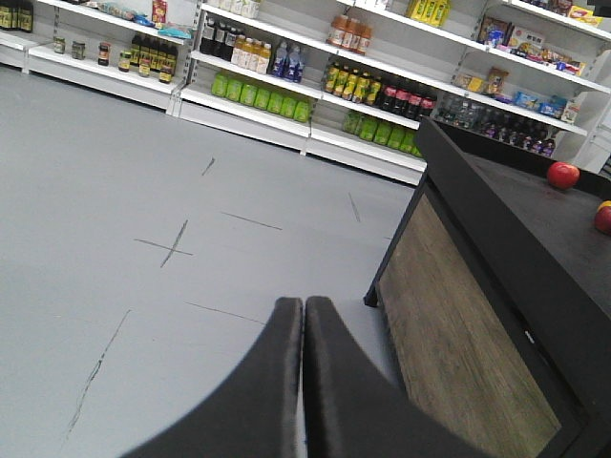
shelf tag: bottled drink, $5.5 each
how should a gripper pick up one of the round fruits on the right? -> grip it gently around its sides so it doesn't bruise or roll away.
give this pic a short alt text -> store aisle with stocked shelves along the back
How far into the scene is the black-topped wooden stand at (477, 315), counting from the camera? -> 102 cm
Roughly how far is the black-topped wooden stand at (477, 315) from the point at (296, 214) in the actual scene? -> 150 cm
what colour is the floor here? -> light grey
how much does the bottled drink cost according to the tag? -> $5.5 each
